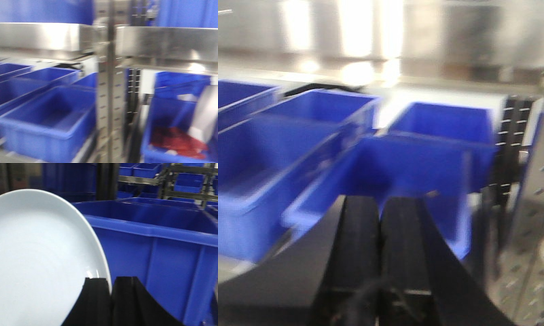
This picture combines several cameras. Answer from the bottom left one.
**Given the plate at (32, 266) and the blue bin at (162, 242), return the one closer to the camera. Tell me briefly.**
The plate sits closer.

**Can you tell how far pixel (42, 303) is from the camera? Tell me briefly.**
I'd say 161 mm.

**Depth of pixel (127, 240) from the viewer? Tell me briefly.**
Pixel (127, 240) sits about 330 mm away.

